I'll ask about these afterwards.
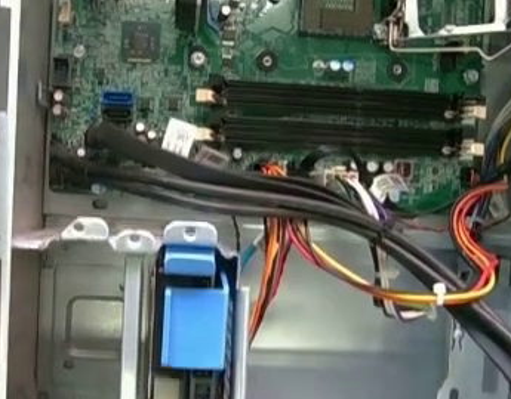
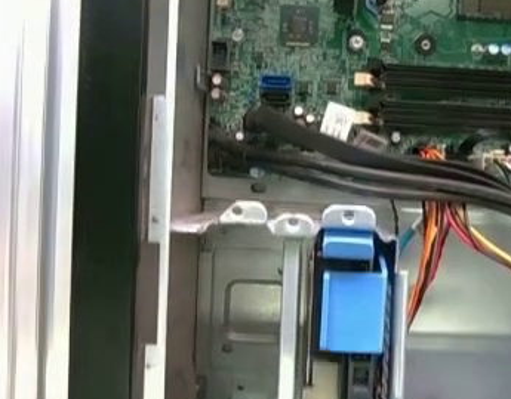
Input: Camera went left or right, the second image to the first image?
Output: Right
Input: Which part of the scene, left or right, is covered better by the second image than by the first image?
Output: Left
